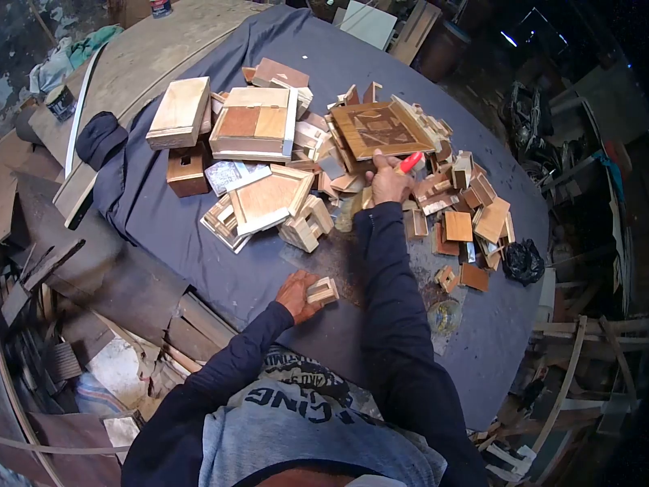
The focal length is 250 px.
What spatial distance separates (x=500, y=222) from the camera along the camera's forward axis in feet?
2.036

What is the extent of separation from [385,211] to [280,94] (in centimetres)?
39.9

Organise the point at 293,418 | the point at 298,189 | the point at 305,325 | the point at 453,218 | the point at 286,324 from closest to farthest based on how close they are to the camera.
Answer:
the point at 293,418
the point at 286,324
the point at 298,189
the point at 305,325
the point at 453,218

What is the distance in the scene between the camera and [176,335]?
966 mm

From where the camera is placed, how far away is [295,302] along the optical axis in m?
0.445

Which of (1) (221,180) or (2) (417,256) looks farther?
(2) (417,256)

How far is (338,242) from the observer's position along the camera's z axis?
618 millimetres

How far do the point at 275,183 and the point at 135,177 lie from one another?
1.282ft

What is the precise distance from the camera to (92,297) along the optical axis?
685 millimetres

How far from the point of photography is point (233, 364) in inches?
14.24

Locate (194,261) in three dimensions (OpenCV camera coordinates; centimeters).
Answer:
(-29.4, 4.1, 51.0)

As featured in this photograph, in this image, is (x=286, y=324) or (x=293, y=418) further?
(x=286, y=324)

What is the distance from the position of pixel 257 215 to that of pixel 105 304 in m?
0.884

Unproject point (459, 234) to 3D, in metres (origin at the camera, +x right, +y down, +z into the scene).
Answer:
(0.376, -0.026, 0.617)

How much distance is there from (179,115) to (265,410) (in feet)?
1.750

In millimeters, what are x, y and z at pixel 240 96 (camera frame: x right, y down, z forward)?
(-192, -358, 500)

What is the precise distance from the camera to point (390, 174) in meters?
0.363

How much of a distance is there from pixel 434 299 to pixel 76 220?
1.044 meters

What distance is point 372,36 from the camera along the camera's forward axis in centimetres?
144.1

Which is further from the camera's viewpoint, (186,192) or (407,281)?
(186,192)

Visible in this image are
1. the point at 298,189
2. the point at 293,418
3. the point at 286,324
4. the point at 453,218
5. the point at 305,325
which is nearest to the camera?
the point at 293,418

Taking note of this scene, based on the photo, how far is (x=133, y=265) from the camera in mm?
819

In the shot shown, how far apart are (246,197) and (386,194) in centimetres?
29.2
